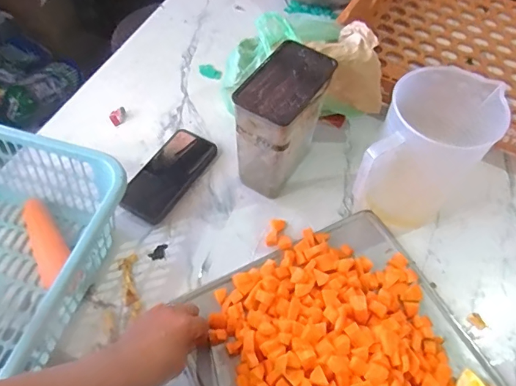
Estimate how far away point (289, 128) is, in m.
0.581
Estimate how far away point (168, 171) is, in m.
0.679
